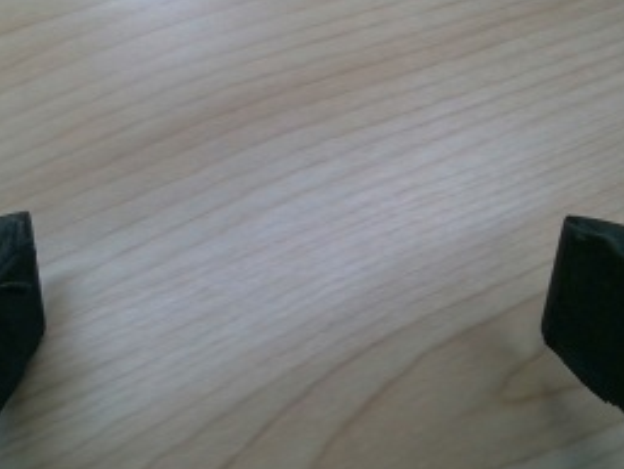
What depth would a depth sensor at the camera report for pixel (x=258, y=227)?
Close to 4 inches.
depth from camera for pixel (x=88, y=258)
That's 4 inches.
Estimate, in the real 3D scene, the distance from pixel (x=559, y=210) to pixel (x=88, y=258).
Just about 4 inches.
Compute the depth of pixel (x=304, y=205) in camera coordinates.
Maybe 4 inches.
